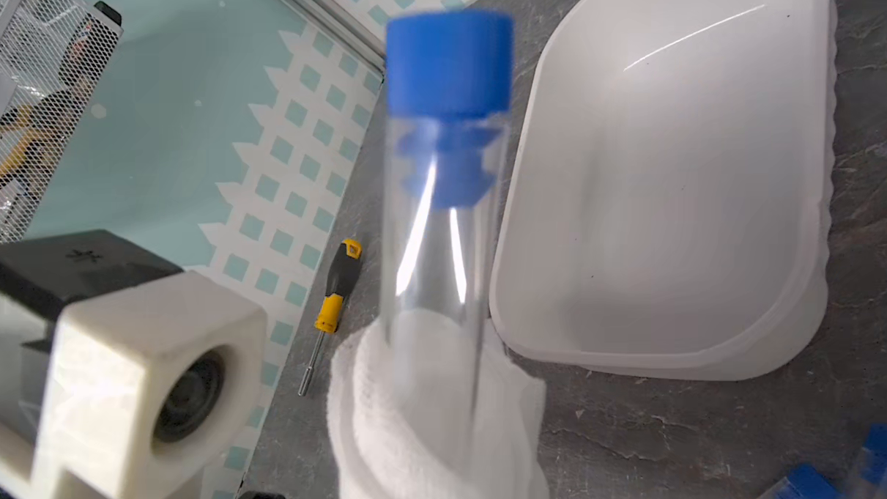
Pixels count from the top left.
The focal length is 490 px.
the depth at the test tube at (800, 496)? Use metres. The depth is 0.202 m.
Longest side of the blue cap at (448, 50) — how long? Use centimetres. About 1.5 cm, I think.
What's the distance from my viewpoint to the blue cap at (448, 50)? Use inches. Around 2.2 in.
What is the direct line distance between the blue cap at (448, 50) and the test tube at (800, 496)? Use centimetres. About 23.9 cm, straight-line.
